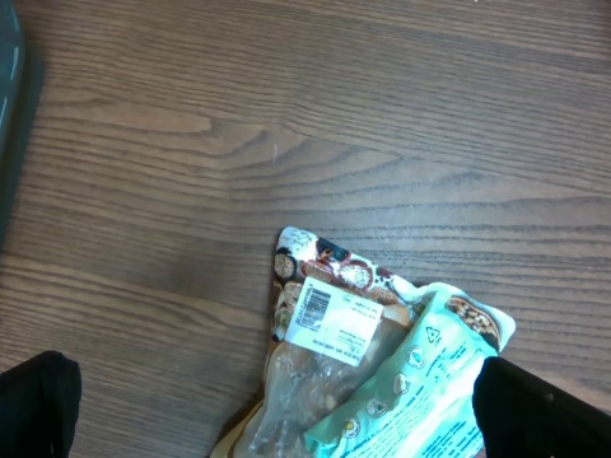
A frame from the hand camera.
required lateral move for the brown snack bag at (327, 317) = right
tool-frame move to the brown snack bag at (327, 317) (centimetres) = 3 right, then 8 down, then 12 forward
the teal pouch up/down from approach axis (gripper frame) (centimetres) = 10 down
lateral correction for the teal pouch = right
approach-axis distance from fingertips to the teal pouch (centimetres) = 10
